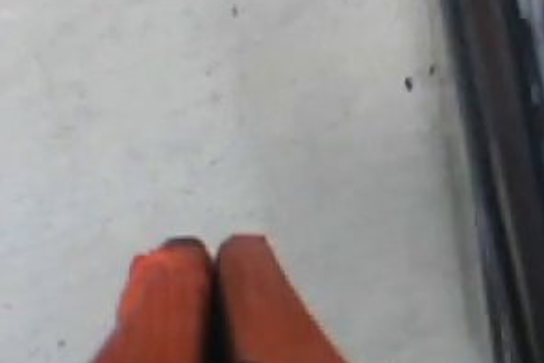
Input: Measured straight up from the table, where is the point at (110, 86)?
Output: 0.0 centimetres
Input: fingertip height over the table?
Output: 8.4 centimetres
